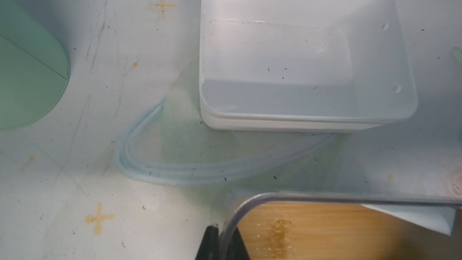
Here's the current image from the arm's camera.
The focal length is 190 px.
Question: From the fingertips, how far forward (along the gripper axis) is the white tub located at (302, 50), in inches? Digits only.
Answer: 6.8

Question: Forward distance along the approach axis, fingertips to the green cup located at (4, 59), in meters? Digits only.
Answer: 0.074

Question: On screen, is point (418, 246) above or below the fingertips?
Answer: below

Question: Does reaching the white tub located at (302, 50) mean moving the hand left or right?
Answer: right

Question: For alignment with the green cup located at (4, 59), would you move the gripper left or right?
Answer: left

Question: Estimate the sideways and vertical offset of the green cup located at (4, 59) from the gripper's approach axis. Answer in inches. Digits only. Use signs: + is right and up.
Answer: (-6.0, 2.6)

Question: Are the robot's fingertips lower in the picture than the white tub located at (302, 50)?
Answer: yes

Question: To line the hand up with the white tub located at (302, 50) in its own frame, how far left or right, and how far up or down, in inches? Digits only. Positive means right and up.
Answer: (3.8, 2.3)

